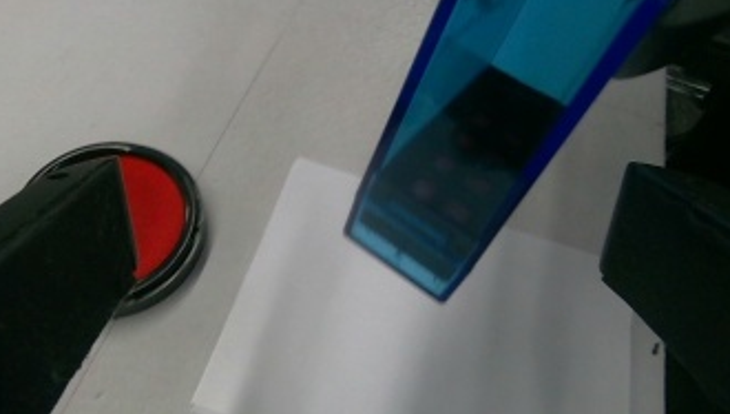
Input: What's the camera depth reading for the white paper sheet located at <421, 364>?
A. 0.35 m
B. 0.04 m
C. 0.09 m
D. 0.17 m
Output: D
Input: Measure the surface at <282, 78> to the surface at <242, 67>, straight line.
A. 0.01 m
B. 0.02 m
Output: B
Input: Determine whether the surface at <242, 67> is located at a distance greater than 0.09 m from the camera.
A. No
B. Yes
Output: B
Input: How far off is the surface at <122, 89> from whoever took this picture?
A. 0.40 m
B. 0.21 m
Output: B
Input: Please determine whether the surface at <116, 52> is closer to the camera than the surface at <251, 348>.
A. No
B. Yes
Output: A
